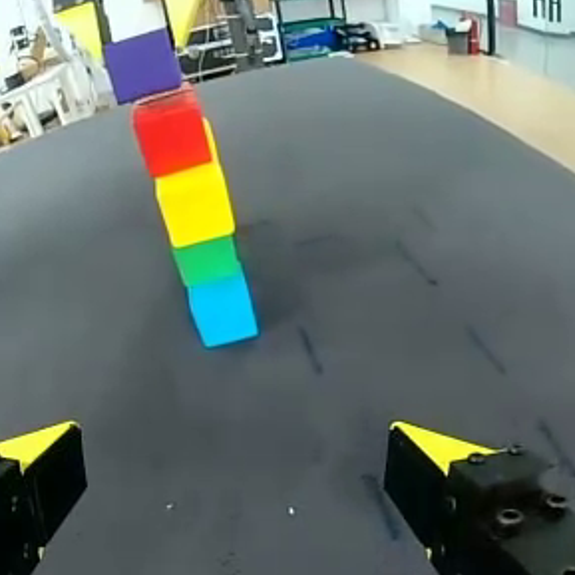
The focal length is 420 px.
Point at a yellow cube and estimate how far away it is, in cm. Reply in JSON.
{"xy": [193, 205], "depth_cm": 18.3}
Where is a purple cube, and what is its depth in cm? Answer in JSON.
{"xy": [142, 62], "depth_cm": 16.9}
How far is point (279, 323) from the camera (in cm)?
22.9
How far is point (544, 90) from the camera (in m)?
2.536
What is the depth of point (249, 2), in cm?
215.7
